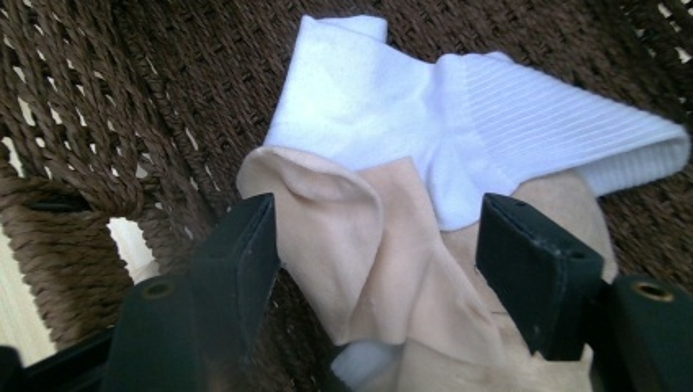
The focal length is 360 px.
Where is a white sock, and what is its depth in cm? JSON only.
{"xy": [393, 105], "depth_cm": 18.5}
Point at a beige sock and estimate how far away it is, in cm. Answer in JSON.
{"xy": [360, 237], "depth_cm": 15.1}
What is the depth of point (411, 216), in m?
0.16
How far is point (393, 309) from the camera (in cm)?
15.5
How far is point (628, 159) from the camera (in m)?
0.17
